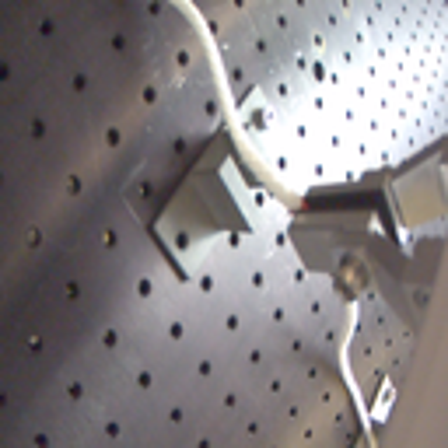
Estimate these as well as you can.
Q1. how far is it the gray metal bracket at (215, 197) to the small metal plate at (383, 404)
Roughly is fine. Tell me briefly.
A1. ~231 millimeters

